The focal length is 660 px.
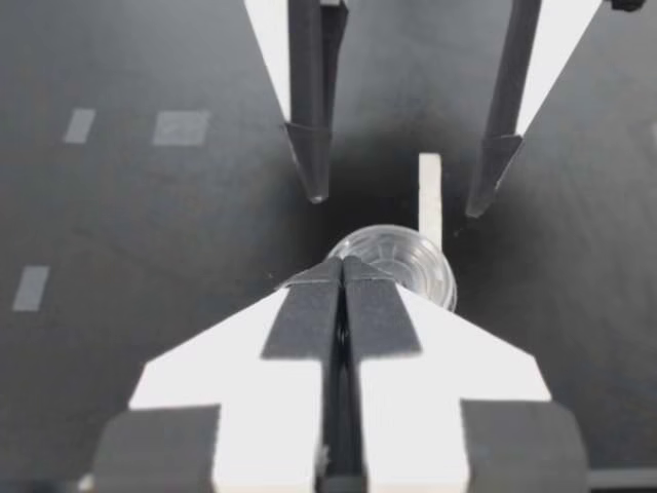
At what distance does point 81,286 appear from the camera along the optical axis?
255 millimetres

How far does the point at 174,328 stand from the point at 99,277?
0.038m

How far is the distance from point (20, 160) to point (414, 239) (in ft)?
0.584

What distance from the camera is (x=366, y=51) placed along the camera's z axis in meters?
0.308

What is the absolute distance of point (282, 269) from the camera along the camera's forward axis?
25.6 cm

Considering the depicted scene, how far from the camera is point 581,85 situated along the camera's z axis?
0.295 m

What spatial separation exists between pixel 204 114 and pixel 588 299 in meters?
0.180

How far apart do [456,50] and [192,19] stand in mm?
129

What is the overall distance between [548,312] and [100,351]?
6.58 inches

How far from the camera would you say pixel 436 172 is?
0.905ft

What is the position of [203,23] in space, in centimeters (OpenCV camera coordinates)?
(-7.1, -10.7, 31.8)

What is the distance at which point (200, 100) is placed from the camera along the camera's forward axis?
0.973 ft

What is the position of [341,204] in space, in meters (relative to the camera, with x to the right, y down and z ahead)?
(-0.003, -0.016, 0.270)

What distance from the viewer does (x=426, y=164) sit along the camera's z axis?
0.911ft

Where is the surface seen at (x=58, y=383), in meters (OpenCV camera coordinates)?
(-0.105, 0.051, 0.236)

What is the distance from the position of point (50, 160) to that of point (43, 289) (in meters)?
0.062

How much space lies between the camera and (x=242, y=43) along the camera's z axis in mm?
312

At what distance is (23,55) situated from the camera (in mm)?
312
